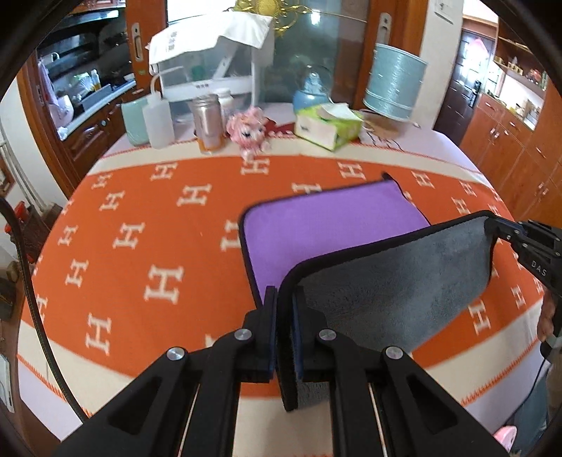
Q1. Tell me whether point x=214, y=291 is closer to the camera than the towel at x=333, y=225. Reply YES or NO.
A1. YES.

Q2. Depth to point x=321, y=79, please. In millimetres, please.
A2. 430 mm.

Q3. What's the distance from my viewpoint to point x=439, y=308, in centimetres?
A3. 17.0 cm.

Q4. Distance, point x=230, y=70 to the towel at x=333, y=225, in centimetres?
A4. 44.0 cm.

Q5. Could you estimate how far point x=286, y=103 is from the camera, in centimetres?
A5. 57.9 cm.

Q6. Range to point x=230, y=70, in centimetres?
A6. 39.1 cm.

